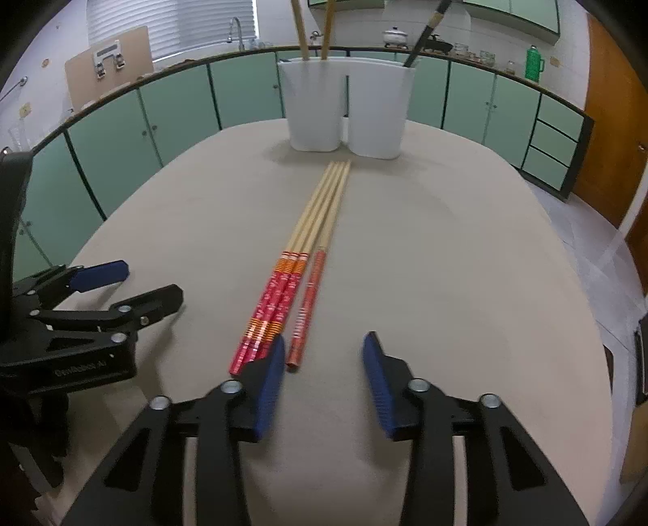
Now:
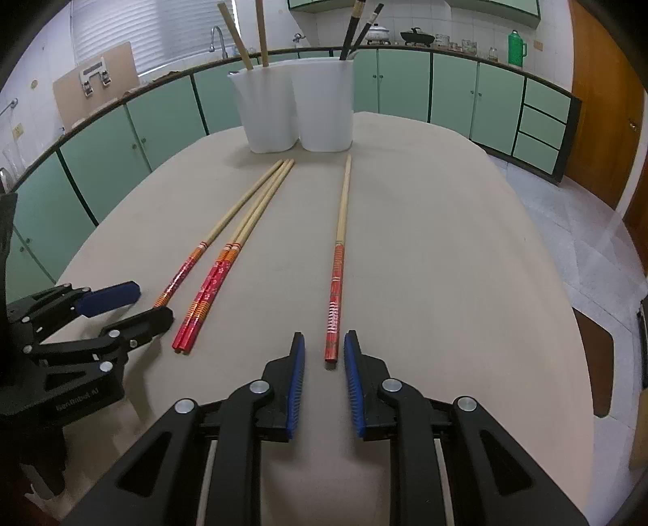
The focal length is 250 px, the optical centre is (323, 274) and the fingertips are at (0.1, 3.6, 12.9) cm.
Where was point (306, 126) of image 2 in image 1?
[356, 128]
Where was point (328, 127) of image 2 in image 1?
[381, 132]
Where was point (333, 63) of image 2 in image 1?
[395, 66]
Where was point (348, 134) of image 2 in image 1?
[399, 141]
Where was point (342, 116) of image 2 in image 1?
[397, 122]
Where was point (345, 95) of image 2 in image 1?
[403, 101]
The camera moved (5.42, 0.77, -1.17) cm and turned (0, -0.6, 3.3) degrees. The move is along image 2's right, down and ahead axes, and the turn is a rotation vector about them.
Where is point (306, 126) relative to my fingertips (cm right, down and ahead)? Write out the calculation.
In image 1: (356, 128)
Lens distortion: too large to triangulate
Estimated depth ≈ 26.8 cm
Right of the camera ≈ -2.1 cm
Down from the camera ≈ -18.4 cm
From the fingertips = (right, down, depth) − fingertips = (-2.1, -18.4, 26.8) − (0.1, 3.6, 12.9) = (-2.2, -22.0, 13.9) cm
Would the fingertips close on that exact spot? no
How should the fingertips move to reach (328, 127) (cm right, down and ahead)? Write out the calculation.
In image 1: (381, 132)
Lens distortion: too large to triangulate
Estimated depth ≈ 26.2 cm
Right of the camera ≈ 0.6 cm
Down from the camera ≈ -17.8 cm
From the fingertips = (right, down, depth) − fingertips = (0.6, -17.8, 26.2) − (0.1, 3.6, 12.9) = (0.5, -21.4, 13.3) cm
Would the fingertips close on that exact spot? no
